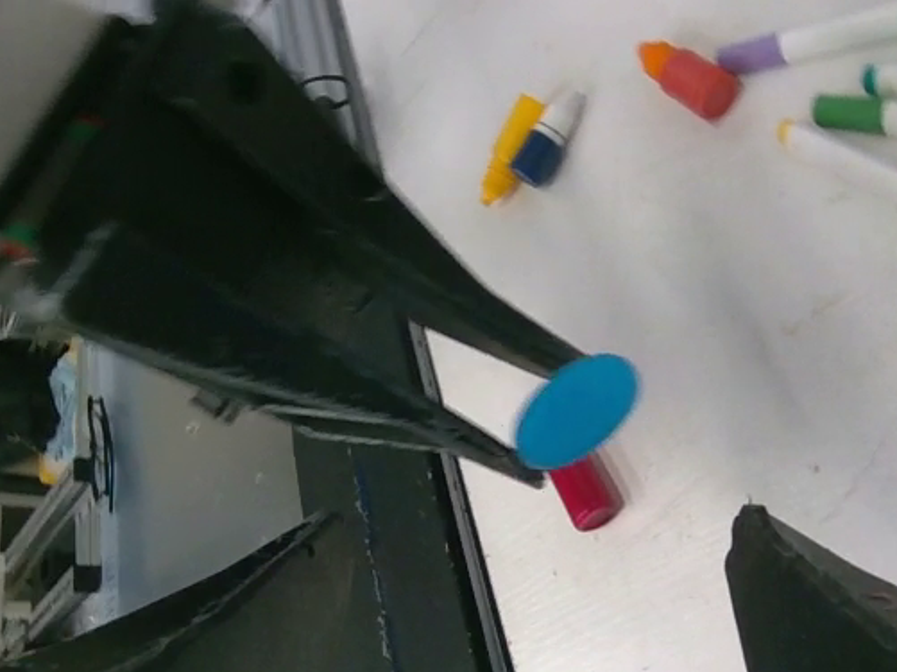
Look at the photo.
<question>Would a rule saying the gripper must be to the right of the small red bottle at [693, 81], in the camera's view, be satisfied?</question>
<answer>no</answer>
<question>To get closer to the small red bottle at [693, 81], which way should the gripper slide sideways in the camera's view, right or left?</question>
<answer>right</answer>
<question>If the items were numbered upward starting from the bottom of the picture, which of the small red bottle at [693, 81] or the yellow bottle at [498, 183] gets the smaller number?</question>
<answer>the yellow bottle</answer>
